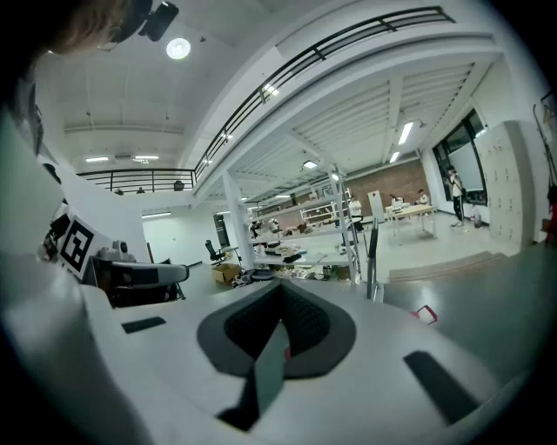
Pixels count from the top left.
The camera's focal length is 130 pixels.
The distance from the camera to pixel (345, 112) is 1.8 m.
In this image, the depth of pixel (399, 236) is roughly 2.8 m.
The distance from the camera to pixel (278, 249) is 2.7 m.
